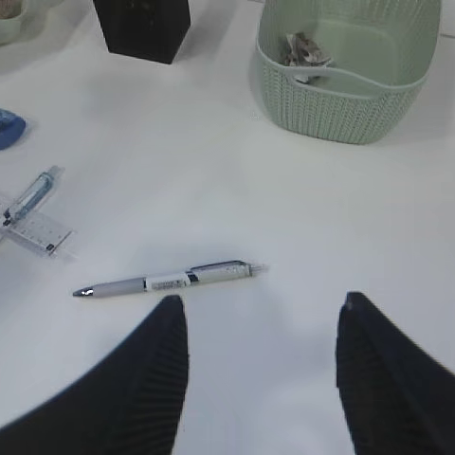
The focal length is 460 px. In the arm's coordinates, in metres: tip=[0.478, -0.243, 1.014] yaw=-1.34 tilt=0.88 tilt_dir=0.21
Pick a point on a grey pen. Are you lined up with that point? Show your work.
Grey pen: at (169, 281)
Spot straight below the gripper: (248, 390)
Gap right in the picture ≈ -0.062 m
Gap up in the picture ≈ 0.081 m
Picture right, in the arm's axes = (cos(yaw), sin(yaw)) = (cos(-1.34), sin(-1.34)) = (0.229, -0.973)
Picture up, in the arm's axes = (-sin(yaw), cos(yaw)) = (0.973, 0.229)
Move = gap right · picture right + gap up · picture up = -0.062 · (0.229, -0.973) + 0.081 · (0.973, 0.229) = (0.065, 0.079) m
Target = tip + move = (0.478, -0.243) + (0.065, 0.079) = (0.543, -0.164) m
Length of the move = √(0.065² + 0.079²) = 0.102 m
Lined up (within 0.02 m)? 0.102 ≥ 0.02, so no
